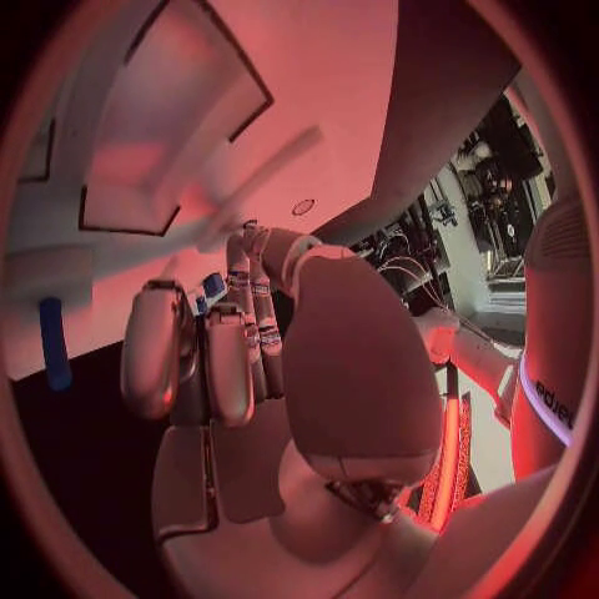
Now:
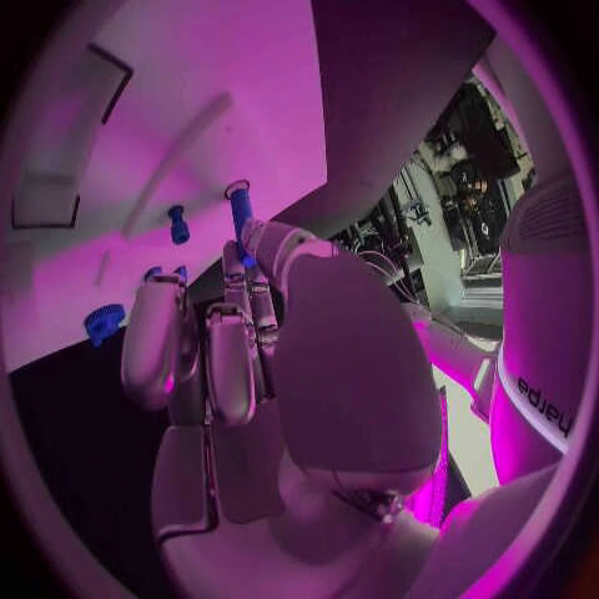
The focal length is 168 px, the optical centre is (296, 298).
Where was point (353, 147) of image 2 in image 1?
[397, 165]
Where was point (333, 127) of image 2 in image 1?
[385, 152]
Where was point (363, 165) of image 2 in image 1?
[402, 178]
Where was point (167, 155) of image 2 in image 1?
[257, 174]
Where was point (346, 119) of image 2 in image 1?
[396, 144]
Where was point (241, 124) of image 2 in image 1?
[320, 151]
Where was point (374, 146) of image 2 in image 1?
[414, 163]
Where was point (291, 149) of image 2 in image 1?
[350, 170]
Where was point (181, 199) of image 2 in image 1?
[257, 213]
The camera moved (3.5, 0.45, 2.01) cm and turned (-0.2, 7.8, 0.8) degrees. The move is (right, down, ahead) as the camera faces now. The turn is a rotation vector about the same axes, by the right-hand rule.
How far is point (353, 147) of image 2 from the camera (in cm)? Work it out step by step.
In image 1: (397, 165)
Lens distortion: too large to triangulate
Depth by eye ~ 16.0 cm
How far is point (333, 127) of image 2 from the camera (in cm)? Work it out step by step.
In image 1: (385, 152)
Lens distortion: too large to triangulate
Depth by eye ~ 11.9 cm
